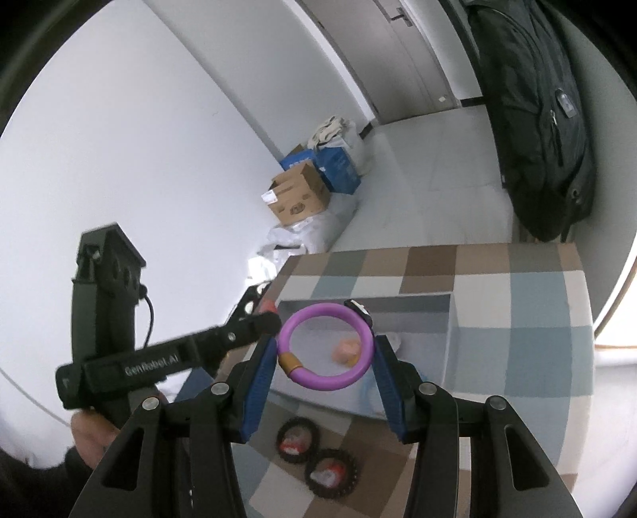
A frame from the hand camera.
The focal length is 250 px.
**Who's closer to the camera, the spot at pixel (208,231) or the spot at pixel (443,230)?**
The spot at pixel (443,230)

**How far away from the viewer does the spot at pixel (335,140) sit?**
1272 millimeters

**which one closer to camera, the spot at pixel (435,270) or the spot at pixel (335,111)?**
The spot at pixel (435,270)

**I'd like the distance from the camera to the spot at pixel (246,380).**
82 millimeters

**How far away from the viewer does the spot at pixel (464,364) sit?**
176 millimeters

